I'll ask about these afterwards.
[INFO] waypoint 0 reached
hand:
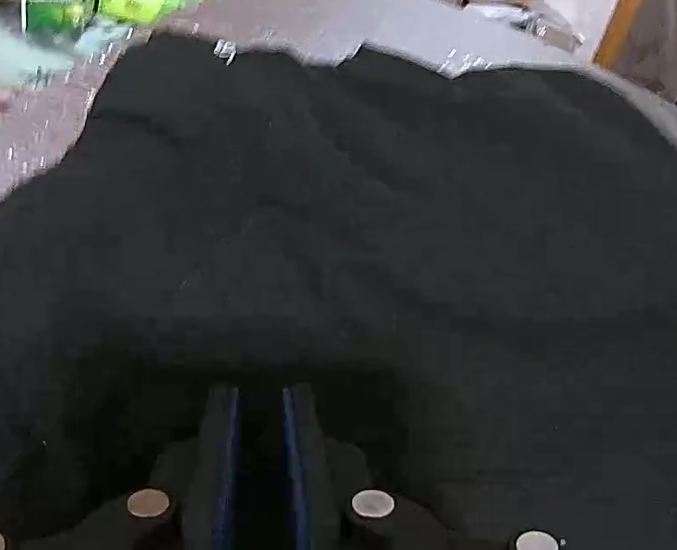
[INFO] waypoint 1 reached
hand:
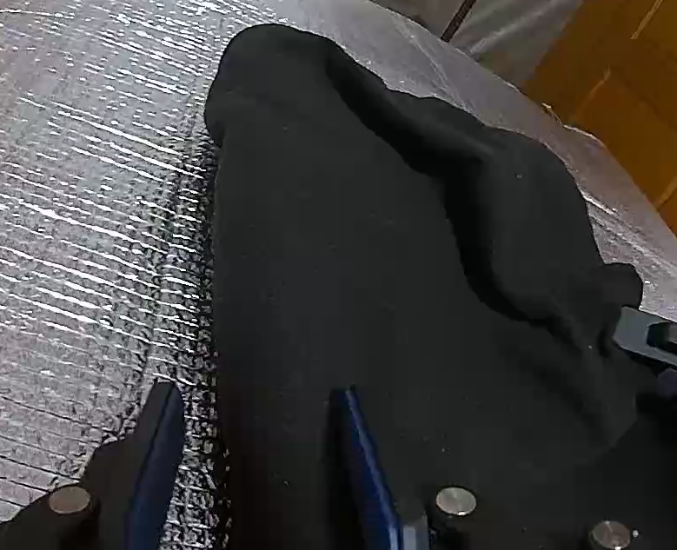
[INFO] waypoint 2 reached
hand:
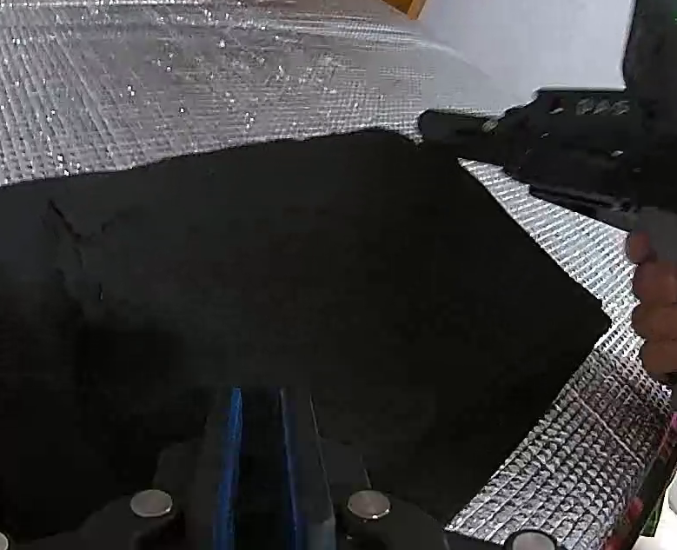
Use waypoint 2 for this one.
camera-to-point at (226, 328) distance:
0.158 m
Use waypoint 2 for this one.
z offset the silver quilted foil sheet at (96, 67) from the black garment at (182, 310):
0.100 m
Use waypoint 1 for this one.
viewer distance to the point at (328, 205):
0.160 m
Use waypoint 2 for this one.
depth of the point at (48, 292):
0.138 m
